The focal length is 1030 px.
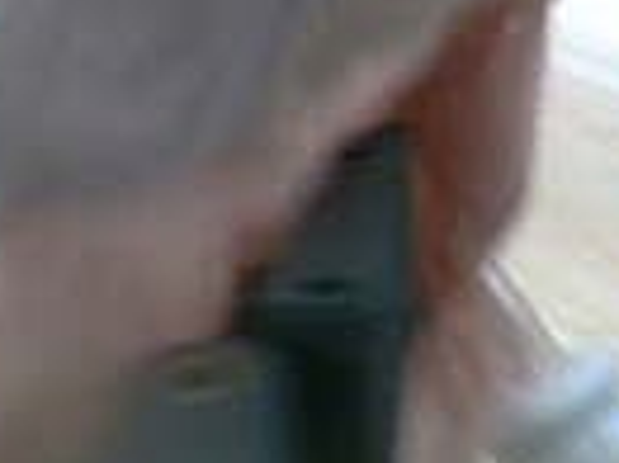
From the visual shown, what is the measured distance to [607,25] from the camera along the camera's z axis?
0.472 metres

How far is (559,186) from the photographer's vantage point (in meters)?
0.423

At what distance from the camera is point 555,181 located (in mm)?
425

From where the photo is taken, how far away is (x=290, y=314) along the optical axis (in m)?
0.073

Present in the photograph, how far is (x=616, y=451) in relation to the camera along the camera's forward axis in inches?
6.03

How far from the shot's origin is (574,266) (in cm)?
39.8
